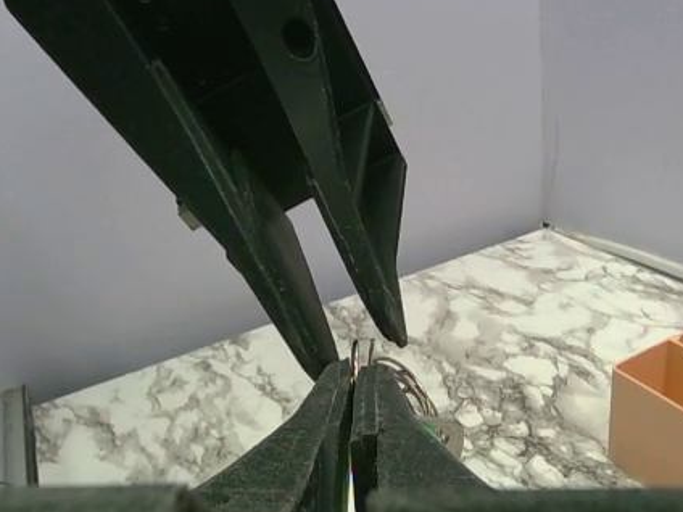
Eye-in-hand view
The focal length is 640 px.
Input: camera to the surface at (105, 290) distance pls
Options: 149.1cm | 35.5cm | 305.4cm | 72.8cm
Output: 72.8cm
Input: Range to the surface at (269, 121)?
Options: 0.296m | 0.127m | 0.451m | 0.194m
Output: 0.194m
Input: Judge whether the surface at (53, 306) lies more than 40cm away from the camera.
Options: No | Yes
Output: Yes
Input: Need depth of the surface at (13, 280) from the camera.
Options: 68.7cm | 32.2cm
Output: 68.7cm
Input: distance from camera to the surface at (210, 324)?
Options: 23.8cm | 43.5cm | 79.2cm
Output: 79.2cm
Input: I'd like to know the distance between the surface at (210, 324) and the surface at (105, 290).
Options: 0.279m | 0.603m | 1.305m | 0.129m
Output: 0.129m
